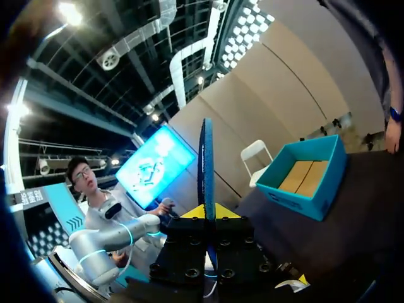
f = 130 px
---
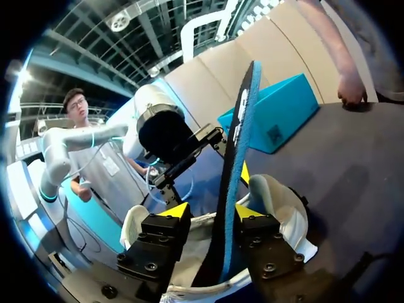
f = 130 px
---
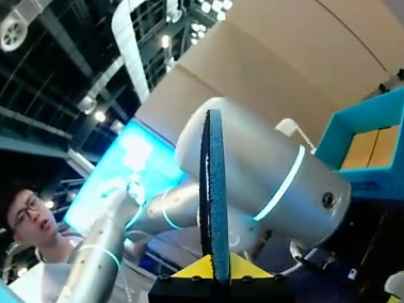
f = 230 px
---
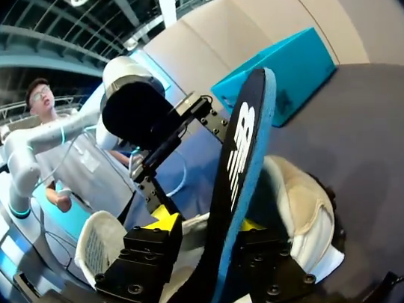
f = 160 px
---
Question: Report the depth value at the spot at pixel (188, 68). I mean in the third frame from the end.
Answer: About 174 cm

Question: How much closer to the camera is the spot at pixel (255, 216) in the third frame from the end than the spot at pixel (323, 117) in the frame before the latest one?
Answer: 214 cm

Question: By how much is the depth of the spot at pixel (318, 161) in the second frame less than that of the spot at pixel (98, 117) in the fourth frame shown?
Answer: 36 cm

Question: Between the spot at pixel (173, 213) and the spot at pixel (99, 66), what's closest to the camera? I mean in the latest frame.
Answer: The spot at pixel (173, 213)

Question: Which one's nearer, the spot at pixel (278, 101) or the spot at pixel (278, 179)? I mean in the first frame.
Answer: The spot at pixel (278, 179)

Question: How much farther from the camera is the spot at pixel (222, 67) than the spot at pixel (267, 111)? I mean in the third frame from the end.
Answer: About 146 cm

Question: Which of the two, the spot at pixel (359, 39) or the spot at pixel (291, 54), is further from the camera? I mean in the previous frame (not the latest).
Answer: The spot at pixel (291, 54)

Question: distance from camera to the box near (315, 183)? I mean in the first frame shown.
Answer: About 44 cm

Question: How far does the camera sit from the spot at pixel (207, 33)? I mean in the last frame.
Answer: About 160 cm

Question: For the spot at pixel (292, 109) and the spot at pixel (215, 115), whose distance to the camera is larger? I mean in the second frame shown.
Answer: The spot at pixel (215, 115)

